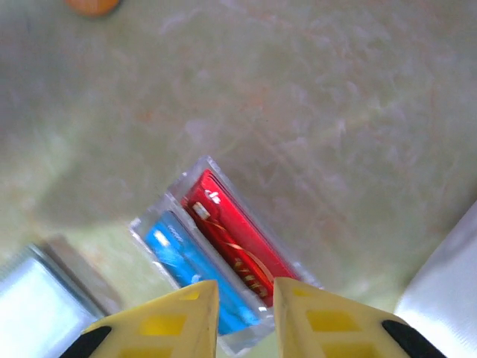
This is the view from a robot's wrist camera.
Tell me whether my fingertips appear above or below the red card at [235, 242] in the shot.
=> below
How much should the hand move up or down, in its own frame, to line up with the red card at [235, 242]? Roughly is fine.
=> down 37 millimetres
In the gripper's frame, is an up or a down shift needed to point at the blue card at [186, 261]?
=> down
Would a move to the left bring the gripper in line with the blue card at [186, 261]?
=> yes
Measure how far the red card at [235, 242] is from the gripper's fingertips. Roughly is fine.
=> 84 millimetres
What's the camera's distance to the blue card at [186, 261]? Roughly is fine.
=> 187 millimetres
